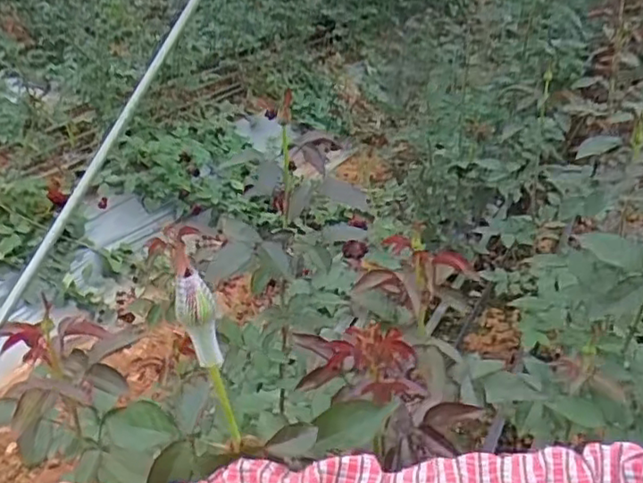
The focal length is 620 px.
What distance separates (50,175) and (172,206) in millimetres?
442

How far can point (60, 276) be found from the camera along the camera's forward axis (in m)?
1.879

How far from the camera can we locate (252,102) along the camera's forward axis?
9.353 feet

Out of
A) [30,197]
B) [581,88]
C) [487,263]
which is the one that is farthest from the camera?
[30,197]

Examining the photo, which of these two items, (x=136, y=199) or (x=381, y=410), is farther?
(x=136, y=199)

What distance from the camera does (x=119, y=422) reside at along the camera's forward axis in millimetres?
407

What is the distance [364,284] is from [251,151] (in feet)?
7.093

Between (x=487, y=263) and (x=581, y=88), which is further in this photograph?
(x=487, y=263)

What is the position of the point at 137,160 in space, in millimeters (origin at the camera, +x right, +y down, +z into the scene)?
(-676, -296, 2260)

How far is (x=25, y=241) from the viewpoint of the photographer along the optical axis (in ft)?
6.080

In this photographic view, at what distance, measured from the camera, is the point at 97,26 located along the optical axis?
2665 mm

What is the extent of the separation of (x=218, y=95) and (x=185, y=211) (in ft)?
2.501

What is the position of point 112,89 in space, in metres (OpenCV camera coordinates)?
(-0.799, -0.580, 2.359)

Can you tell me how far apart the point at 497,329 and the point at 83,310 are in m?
1.262

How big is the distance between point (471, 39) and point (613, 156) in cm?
81.0

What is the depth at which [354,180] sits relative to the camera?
2.756 meters

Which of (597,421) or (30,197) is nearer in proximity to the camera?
(597,421)

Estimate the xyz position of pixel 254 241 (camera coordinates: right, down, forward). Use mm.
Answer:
(-75, -1, 690)

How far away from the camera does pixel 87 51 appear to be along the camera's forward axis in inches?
99.28

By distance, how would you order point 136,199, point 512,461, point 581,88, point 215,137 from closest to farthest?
point 512,461, point 581,88, point 136,199, point 215,137

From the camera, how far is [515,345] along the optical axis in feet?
4.258

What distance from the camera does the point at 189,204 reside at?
7.584 ft

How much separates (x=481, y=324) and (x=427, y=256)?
0.927 metres
